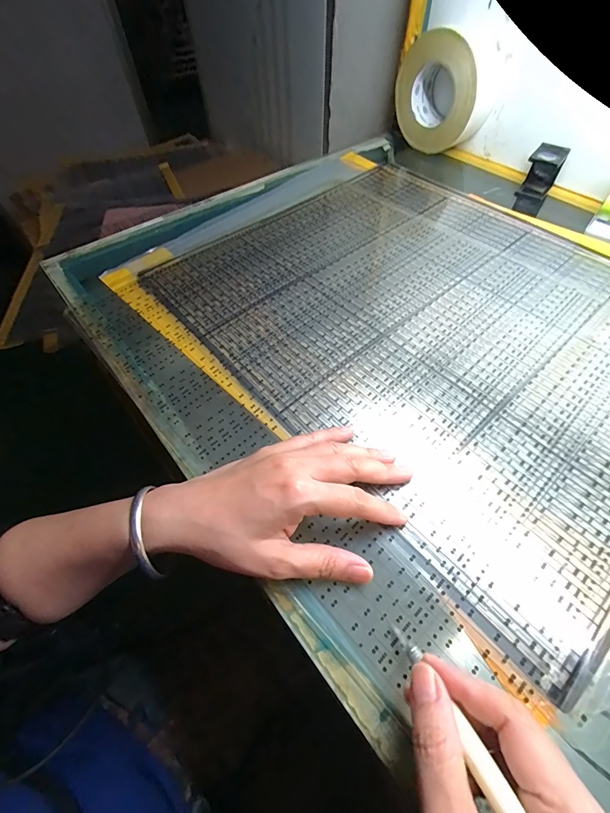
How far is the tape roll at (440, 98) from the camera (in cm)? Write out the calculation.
Opposite edges: (440, 27), (440, 153)
Actual size ≈ 19.3 cm
Size in pixels = 153 − 27 = 126 px
Focal length ≈ 360 px
Depth = focal length × actual size ÷ size in pixels = 360 × 19.3 ÷ 126 = 55.1 cm
